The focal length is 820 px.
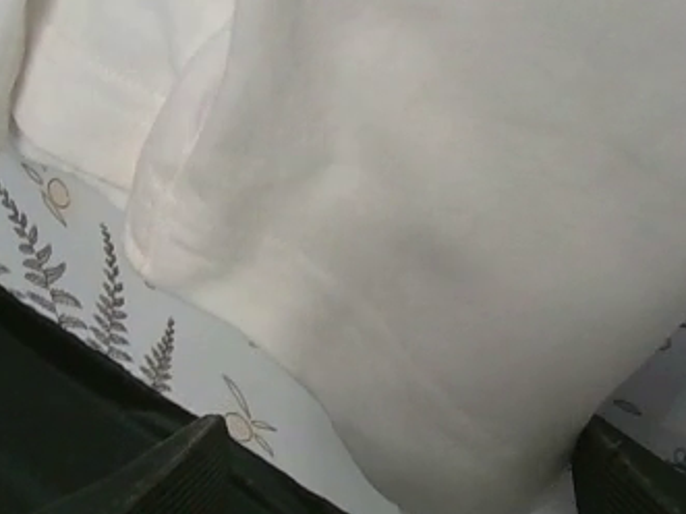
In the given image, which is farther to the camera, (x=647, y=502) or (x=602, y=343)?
(x=602, y=343)

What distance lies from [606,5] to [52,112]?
5.41 inches

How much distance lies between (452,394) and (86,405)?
5.22 inches

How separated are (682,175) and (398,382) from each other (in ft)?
0.201

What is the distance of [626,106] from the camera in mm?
114

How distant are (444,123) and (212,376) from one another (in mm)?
97

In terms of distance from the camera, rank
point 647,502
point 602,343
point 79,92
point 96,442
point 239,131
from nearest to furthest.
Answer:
point 647,502
point 602,343
point 239,131
point 79,92
point 96,442

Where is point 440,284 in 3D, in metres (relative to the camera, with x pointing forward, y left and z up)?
(0.137, -0.017, -0.005)

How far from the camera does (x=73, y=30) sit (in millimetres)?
189

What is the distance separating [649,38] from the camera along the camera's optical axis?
11.0 cm

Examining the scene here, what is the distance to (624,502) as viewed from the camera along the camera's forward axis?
0.108 metres

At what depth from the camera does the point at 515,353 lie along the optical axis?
0.132 m

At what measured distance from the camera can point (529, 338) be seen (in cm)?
13.0

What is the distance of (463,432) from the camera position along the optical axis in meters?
0.141

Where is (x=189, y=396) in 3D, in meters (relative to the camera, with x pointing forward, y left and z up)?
(0.205, 0.038, -0.035)

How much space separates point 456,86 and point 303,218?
0.041 metres

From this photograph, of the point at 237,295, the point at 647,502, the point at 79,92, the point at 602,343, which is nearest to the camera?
the point at 647,502

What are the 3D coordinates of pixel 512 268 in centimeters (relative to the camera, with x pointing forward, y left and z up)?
(12.8, -2.7, -0.2)

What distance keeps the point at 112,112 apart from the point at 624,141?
11.8 cm

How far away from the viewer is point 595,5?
0.368ft

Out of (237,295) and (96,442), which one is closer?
(237,295)

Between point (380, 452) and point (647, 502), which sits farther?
point (380, 452)

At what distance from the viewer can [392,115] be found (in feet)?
0.442
